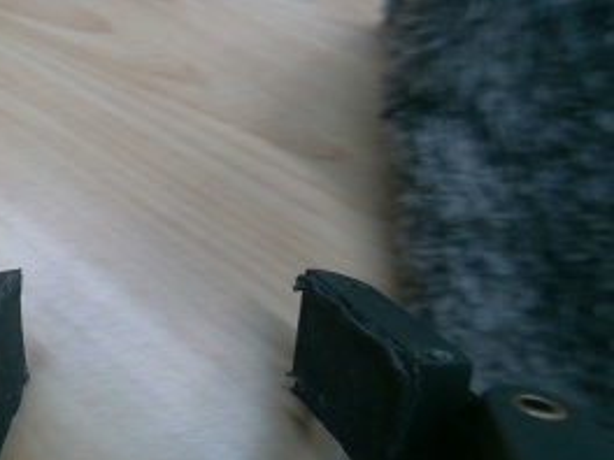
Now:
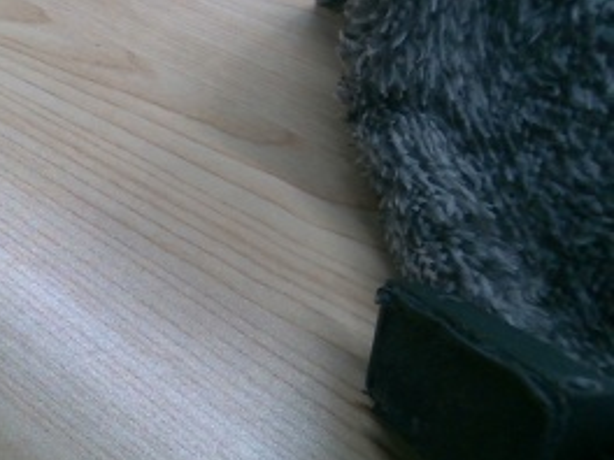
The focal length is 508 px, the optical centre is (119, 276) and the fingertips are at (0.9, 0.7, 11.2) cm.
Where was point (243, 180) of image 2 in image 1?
[292, 192]
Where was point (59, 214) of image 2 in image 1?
[115, 216]
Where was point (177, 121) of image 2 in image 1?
[230, 133]
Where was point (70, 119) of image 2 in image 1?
[129, 126]
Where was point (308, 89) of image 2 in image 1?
[359, 107]
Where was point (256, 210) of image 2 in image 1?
[303, 222]
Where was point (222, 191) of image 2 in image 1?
[271, 202]
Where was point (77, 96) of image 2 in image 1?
[136, 104]
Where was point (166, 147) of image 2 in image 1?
[218, 157]
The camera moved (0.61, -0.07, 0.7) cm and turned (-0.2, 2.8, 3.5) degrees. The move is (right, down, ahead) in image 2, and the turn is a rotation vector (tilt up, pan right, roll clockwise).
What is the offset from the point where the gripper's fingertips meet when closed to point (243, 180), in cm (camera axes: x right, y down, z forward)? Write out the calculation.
Match in image 1: (292, 192)
Lens distortion: small, but the parallax is too slight for a reliable depth
Estimated depth ≈ 12.5 cm
Right of the camera = (x − centre x) × depth / focal length = (243 − 119) × 12.5 / 508 = 3.1 cm
Down from the camera = (y − centre y) × depth / focal length = (180 − 276) × 12.5 / 508 = -2.4 cm
Offset = (right, down, depth) − fingertips = (3.1, -2.4, 12.5) − (0.9, 0.7, 11.2) = (2.2, -3.1, 1.3) cm
Between the fingers? no
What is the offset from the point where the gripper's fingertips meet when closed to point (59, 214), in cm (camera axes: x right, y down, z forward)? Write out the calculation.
Match in image 1: (115, 216)
Lens distortion: small
Corrected for the turn = (115, 216) rotated by (0.2, -2.8, -3.5) degrees = (86, 215)
Shift in x = 86 − 59 = 27 px
Pixels from centre = 86 − 119 = -33 px
Depth = (focal length × move right − pixels from centre × move ahead) / shift = (508 × 0.61 − (-33) × 0.7) / 27 = (309.88 − (-23.1)) / 27 = 332.98 / 27 = 12.3 cm
Right of the camera = (x − centre x) × depth / focal length = (59 − 119) × 12.3 / 508 = -1.5 cm
Down from the camera = (y − centre y) × depth / focal length = (214 − 276) × 12.3 / 508 = -1.5 cm
Offset = (right, down, depth) − fingertips = (-1.5, -1.5, 12.3) − (0.9, 0.7, 11.2) = (-2.4, -2.2, 1.1) cm
Between the fingers? no
